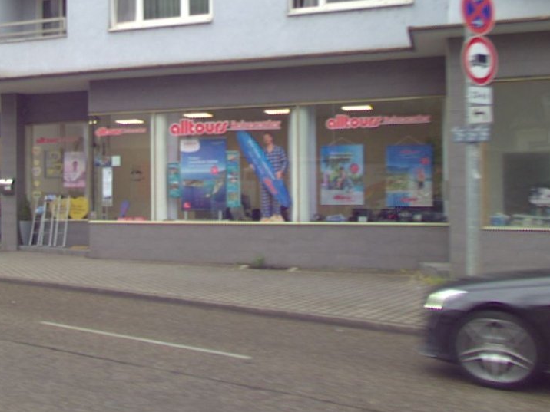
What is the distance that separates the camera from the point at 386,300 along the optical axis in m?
11.4

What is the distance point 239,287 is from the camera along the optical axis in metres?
12.6

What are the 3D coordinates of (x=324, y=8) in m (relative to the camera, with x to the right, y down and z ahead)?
(0.93, -3.75, 15.30)

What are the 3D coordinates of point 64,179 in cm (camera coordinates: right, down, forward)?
(-574, -69, 2035)

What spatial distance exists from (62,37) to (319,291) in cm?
857

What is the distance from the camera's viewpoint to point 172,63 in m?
16.0

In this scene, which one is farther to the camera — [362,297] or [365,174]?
[365,174]

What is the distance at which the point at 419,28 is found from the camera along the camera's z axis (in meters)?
12.8

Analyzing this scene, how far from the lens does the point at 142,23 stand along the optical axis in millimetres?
16291

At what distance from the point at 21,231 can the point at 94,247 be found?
2.63 m

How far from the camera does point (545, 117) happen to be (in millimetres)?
14979

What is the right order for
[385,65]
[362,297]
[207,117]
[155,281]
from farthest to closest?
[207,117]
[385,65]
[155,281]
[362,297]

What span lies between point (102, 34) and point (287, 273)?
21.3 feet

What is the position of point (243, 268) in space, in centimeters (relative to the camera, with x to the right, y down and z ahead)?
(-65, 118, 1513)

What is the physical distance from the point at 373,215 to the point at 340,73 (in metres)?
3.41

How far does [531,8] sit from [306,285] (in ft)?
18.3

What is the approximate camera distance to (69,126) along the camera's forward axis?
20.8m

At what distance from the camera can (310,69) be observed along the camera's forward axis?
15.4 meters

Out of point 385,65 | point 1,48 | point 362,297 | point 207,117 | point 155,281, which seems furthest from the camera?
point 207,117

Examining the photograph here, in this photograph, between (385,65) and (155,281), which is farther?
(385,65)

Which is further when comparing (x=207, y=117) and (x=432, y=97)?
(x=207, y=117)

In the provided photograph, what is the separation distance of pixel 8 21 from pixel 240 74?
627 centimetres

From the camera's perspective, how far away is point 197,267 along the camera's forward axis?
15.1m
